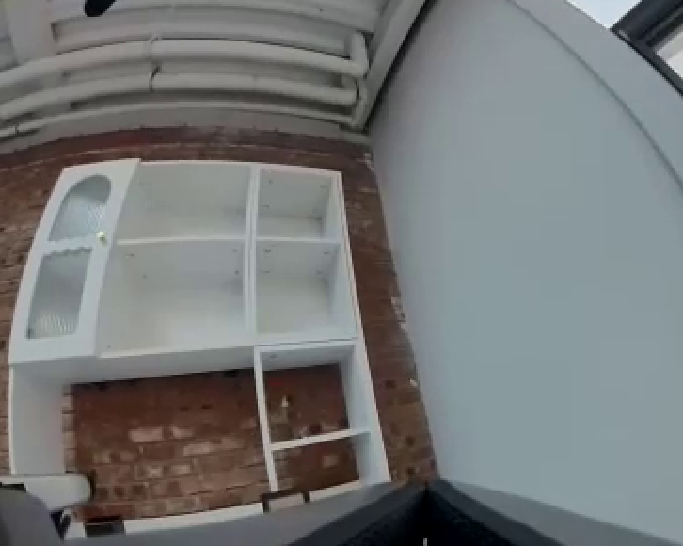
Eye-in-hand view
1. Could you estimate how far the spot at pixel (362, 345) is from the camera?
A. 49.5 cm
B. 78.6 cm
B
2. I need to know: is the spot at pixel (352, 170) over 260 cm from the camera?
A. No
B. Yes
A
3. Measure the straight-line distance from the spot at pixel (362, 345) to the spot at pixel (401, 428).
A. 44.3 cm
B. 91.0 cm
A
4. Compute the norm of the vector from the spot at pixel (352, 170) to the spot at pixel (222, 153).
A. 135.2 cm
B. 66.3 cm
B
